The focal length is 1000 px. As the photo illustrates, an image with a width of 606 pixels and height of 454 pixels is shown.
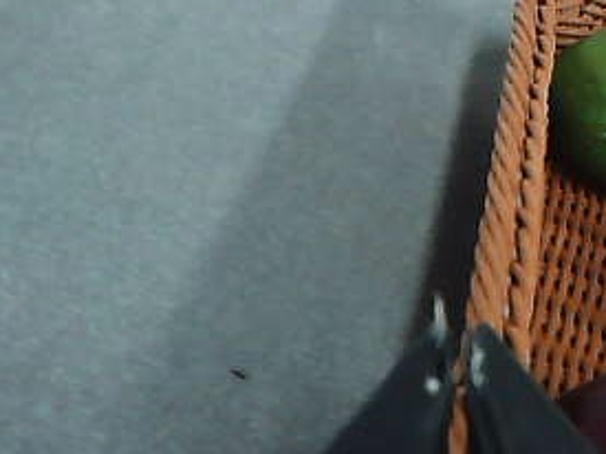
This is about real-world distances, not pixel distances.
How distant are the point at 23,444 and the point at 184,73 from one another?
0.497 ft

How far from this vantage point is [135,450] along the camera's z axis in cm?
24.4

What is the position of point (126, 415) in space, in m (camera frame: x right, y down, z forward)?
(-0.040, 0.043, 0.250)

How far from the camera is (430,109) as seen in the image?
39.1cm

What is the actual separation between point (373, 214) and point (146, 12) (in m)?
0.114

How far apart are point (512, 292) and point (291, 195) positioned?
117 millimetres

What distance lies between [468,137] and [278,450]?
0.559 ft

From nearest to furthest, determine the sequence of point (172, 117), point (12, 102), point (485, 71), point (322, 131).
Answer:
point (12, 102), point (172, 117), point (322, 131), point (485, 71)

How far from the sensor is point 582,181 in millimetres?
369

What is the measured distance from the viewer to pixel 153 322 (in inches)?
10.70

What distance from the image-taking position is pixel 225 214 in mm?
308

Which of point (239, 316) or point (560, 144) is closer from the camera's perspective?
point (239, 316)

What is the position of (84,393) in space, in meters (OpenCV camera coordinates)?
(-0.049, 0.038, 0.250)

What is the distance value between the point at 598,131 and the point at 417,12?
135 millimetres

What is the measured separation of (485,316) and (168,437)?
0.083m

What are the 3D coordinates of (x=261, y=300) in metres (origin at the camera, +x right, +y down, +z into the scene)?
(-0.011, 0.020, 0.289)

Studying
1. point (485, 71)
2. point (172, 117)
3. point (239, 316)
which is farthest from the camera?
point (485, 71)

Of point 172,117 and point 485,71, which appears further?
point 485,71

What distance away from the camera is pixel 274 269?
0.982 feet

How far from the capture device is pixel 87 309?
267 mm

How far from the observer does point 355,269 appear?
31.1 cm

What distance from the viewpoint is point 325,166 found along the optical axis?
342 millimetres

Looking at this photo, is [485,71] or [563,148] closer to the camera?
[563,148]
